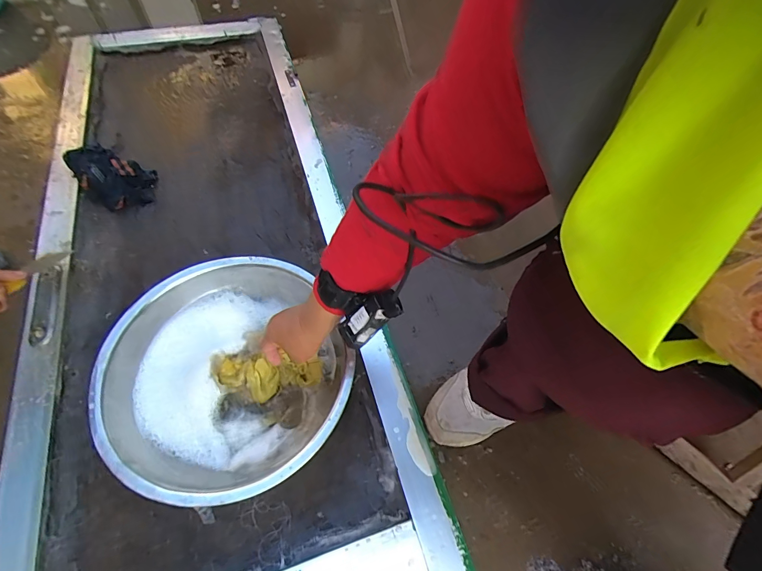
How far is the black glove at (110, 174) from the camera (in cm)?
73.0
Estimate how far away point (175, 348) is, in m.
0.498
